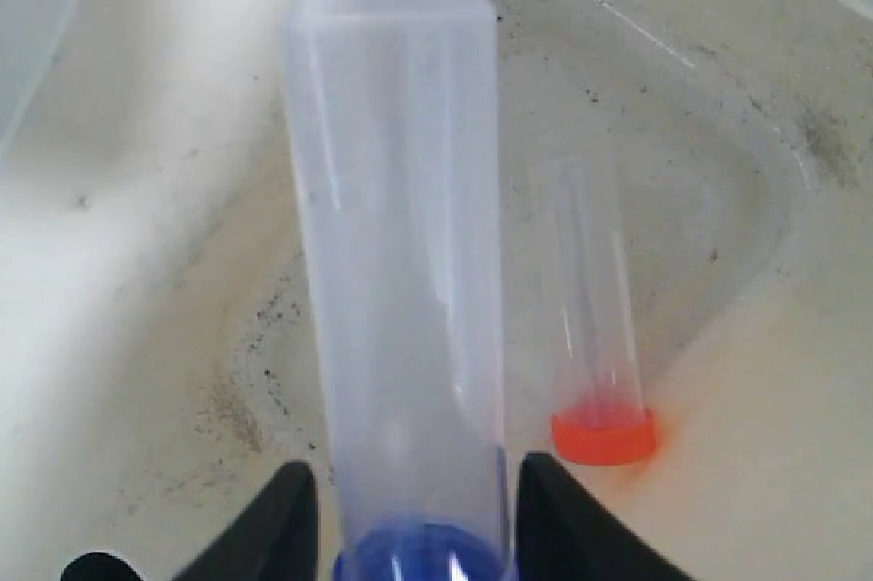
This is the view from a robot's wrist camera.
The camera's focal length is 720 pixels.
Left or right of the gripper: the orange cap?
Going by the photo, right.
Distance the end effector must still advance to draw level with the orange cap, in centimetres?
Approximately 12.6 cm.
